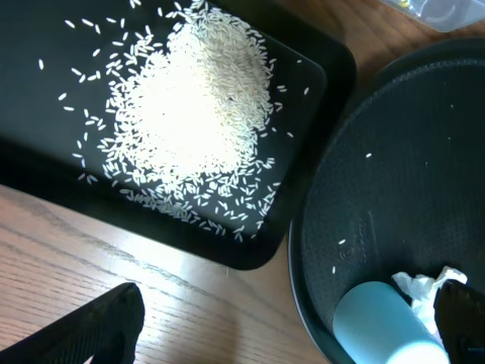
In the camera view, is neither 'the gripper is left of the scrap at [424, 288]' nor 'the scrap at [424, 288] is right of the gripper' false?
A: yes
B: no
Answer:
A
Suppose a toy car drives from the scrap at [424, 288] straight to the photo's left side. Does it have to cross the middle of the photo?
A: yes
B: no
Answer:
A
